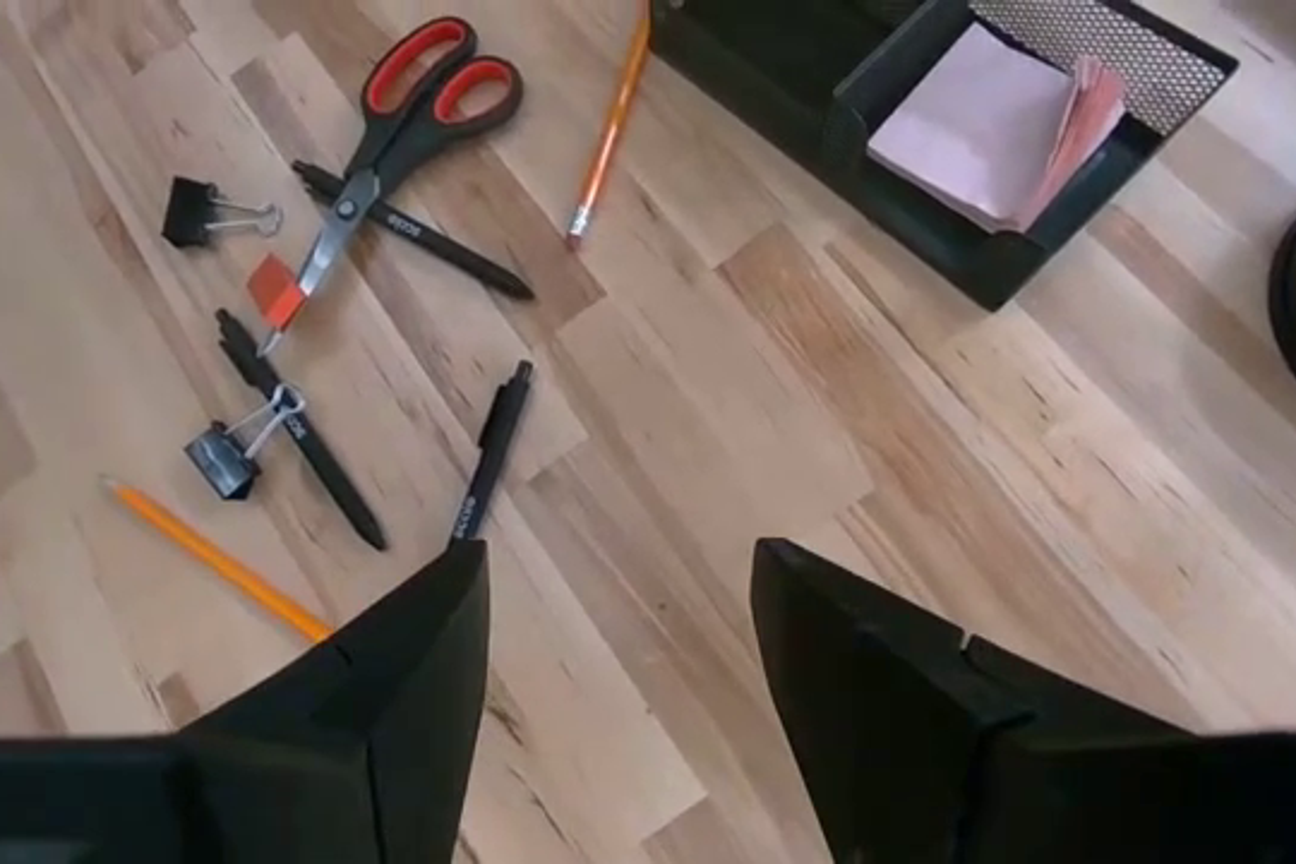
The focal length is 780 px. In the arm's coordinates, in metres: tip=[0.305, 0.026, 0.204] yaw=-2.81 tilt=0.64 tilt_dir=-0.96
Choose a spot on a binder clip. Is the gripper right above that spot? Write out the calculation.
Binder clip: pixel (195, 205)
Going straight down, the gripper lands at: (698, 613)
Offset right in the image ≈ -0.231 m
Offset up in the image ≈ 0.195 m
Image right, in the arm's axes = (cos(yaw), sin(yaw)) = (cos(-2.81), sin(-2.81)) = (-0.946, -0.326)
Image up, in the arm's axes = (-sin(yaw), cos(yaw)) = (0.326, -0.946)
Move = offset right × image right + offset up × image up = -0.231 × (-0.946, -0.326) + 0.195 × (0.326, -0.946) = (0.282, -0.109) m
Target = tip + move = (0.305, 0.026) + (0.282, -0.109) = (0.587, -0.083) m
Distance to move = √(0.282² + (-0.109)²) = 0.302 m
Lined up (within 0.02 m)? 0.302 ≥ 0.02, so no
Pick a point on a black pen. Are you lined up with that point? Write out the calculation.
Black pen: pixel (500, 430)
Going straight down, the gripper lands at: (698, 613)
Offset right in the image ≈ -0.079 m
Offset up in the image ≈ 0.077 m
Image right, in the arm's axes = (cos(yaw), sin(yaw)) = (cos(-2.81), sin(-2.81)) = (-0.946, -0.326)
Image up, in the arm's axes = (-sin(yaw), cos(yaw)) = (0.326, -0.946)
Move = offset right × image right + offset up × image up = -0.079 × (-0.946, -0.326) + 0.077 × (0.326, -0.946) = (0.100, -0.047) m
Target = tip + move = (0.305, 0.026) + (0.100, -0.047) = (0.405, -0.021) m
Distance to move = √(0.100² + (-0.047)²) = 0.110 m
Lined up (within 0.02 m)? 0.110 ≥ 0.02, so no
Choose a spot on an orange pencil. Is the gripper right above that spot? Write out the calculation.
Orange pencil: pixel (234, 572)
Going straight down, the gripper lands at: (698, 613)
Offset right in the image ≈ -0.199 m
Offset up in the image ≈ 0.019 m
Image right, in the arm's axes = (cos(yaw), sin(yaw)) = (cos(-2.81), sin(-2.81)) = (-0.946, -0.326)
Image up, in the arm's axes = (-sin(yaw), cos(yaw)) = (0.326, -0.946)
Move = offset right × image right + offset up × image up = -0.199 × (-0.946, -0.326) + 0.019 × (0.326, -0.946) = (0.194, 0.047) m
Target = tip + move = (0.305, 0.026) + (0.194, 0.047) = (0.499, 0.073) m
Distance to move = √(0.194² + 0.047²) = 0.200 m
Lined up (within 0.02 m)? 0.200 ≥ 0.02, so no
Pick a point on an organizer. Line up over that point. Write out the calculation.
Organizer: pixel (814, 63)
Going straight down, the gripper lands at: (698, 613)
Offset right in the image ≈ 0.061 m
Offset up in the image ≈ 0.226 m
Image right, in the arm's axes = (cos(yaw), sin(yaw)) = (cos(-2.81), sin(-2.81)) = (-0.946, -0.326)
Image up, in the arm's axes = (-sin(yaw), cos(yaw)) = (0.326, -0.946)
Move = offset right × image right + offset up × image up = 0.061 × (-0.946, -0.326) + 0.226 × (0.326, -0.946) = (0.016, -0.234) m
Target = tip + move = (0.305, 0.026) + (0.016, -0.234) = (0.321, -0.208) m
Distance to move = √(0.016² + (-0.234)²) = 0.235 m
Lined up already (within 0.02 m)? 0.235 ≥ 0.02, so no
